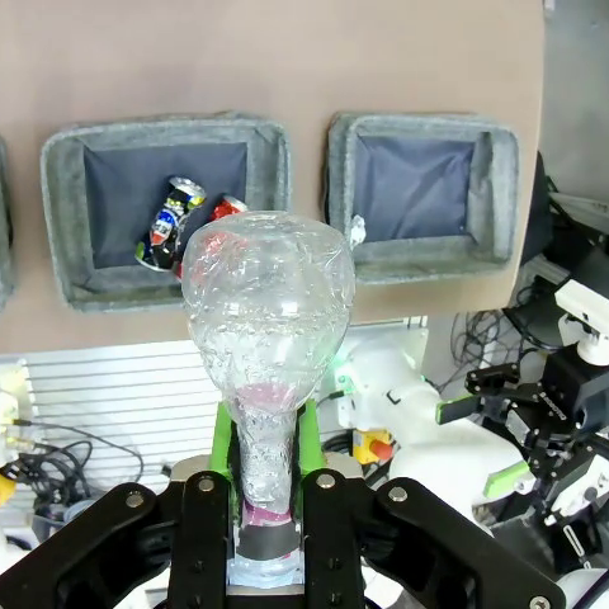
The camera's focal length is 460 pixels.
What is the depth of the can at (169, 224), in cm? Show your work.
True span ≈ 11.9 cm
Opposite edges: (149, 266), (192, 180)
Span in pixels = √((192 − 149)² + (266 − 180)²) = 96 px
Distance from the camera = focal length × true span / span in pixels = 460 × 11.9 / 96 = 57.0 cm
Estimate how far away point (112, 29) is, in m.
0.474
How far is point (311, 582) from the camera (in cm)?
7.7
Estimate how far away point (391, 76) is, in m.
0.564
